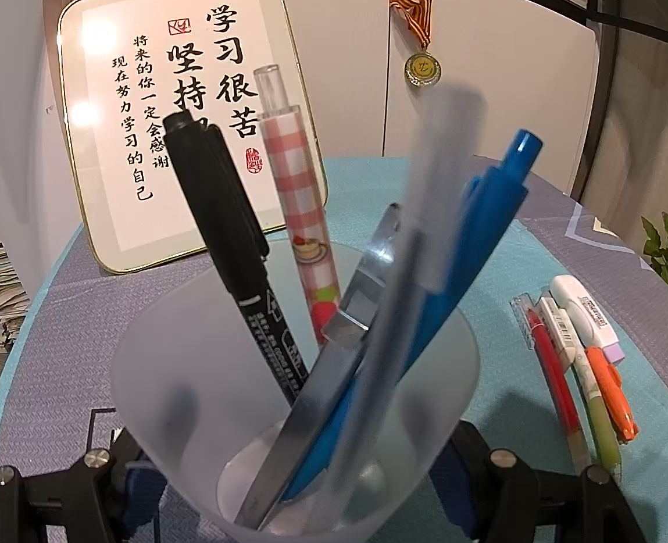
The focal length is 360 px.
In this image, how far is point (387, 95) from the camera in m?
0.559

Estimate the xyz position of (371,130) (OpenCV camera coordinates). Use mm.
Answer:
(68, -249, 593)

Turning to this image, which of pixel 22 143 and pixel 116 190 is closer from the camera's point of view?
pixel 116 190

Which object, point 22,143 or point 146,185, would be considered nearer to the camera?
point 146,185

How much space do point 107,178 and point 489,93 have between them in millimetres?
656

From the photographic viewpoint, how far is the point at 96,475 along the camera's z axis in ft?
0.192

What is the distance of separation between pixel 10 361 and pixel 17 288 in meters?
0.727

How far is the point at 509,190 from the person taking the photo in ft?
0.195

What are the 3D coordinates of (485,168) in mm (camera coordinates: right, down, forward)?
(211, -144, 450)

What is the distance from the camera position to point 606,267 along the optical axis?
0.269m

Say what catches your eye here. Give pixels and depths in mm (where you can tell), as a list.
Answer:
- metal ruler [336, 345]: 76 mm
- frosted cup [219, 408]
- grey pen [425, 217]
- blue pen [470, 252]: 64 mm
- white correction tape [583, 315]: 193 mm
- orange pen [614, 393]

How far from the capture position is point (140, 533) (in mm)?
96

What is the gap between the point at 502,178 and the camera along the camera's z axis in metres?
0.059

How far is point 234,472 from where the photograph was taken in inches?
4.94

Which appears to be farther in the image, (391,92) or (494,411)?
(391,92)

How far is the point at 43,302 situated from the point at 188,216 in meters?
0.131

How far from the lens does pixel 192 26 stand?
218mm

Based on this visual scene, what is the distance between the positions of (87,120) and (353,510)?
287 millimetres
